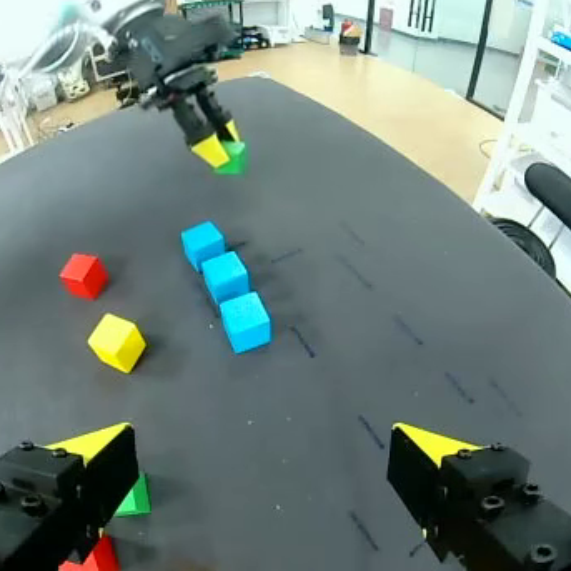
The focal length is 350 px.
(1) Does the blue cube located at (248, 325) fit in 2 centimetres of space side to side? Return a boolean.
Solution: False
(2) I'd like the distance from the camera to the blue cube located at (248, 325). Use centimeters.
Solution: 25.2 centimetres
